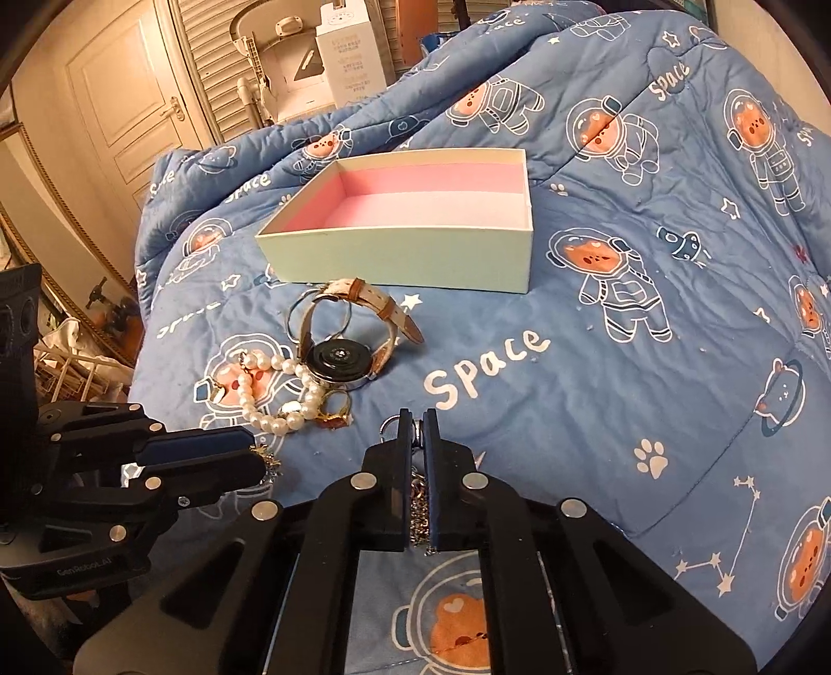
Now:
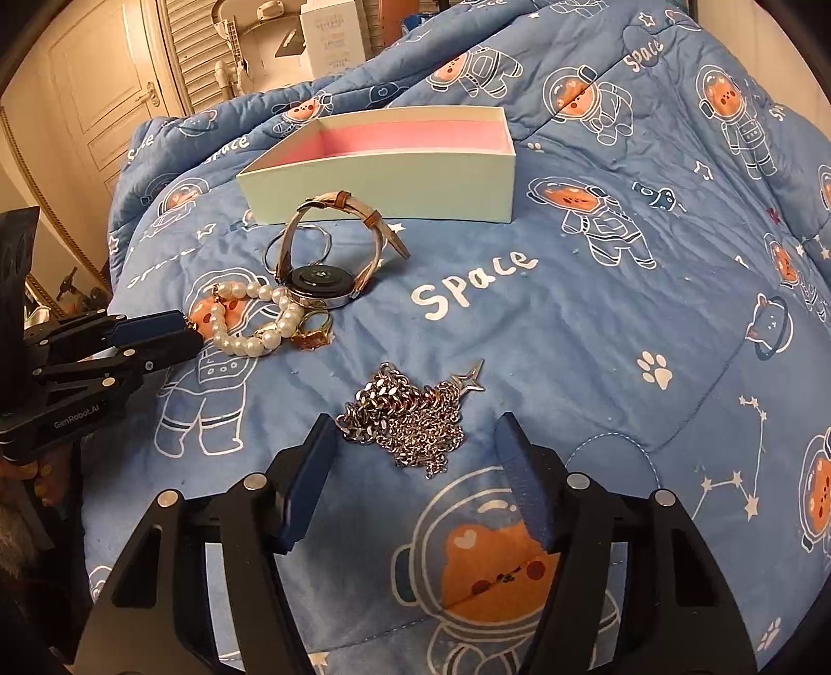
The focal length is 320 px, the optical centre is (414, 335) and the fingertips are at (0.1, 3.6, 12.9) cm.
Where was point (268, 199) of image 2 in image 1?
[287, 260]
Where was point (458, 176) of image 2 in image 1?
[474, 252]
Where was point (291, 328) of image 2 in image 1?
[313, 411]
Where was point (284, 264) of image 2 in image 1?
[305, 343]
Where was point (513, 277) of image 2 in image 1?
[523, 363]
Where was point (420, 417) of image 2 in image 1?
[424, 504]
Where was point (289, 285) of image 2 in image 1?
[309, 365]
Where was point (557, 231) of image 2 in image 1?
[573, 302]
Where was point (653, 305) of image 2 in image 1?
[662, 385]
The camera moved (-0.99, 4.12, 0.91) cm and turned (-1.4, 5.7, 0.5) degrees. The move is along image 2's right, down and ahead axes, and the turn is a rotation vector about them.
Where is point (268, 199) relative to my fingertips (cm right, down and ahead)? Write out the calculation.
Same point in image 1: (287, 260)
Lens distortion: too large to triangulate
Depth ≈ 20.9 cm
Right of the camera ≈ -11.1 cm
Down from the camera ≈ -10.3 cm
Offset = (right, down, depth) - fingertips = (-11.1, -10.3, 20.9) - (0.1, 3.6, 12.9) = (-11.2, -13.9, 8.0) cm
Between the fingers? no
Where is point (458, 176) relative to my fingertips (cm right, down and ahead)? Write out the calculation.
Same point in image 1: (474, 252)
Lens distortion: too large to triangulate
Depth ≈ 17.5 cm
Right of the camera ≈ 2.7 cm
Down from the camera ≈ -9.6 cm
Offset = (right, down, depth) - fingertips = (2.7, -9.6, 17.5) - (0.1, 3.6, 12.9) = (2.6, -13.2, 4.6) cm
Between the fingers? no
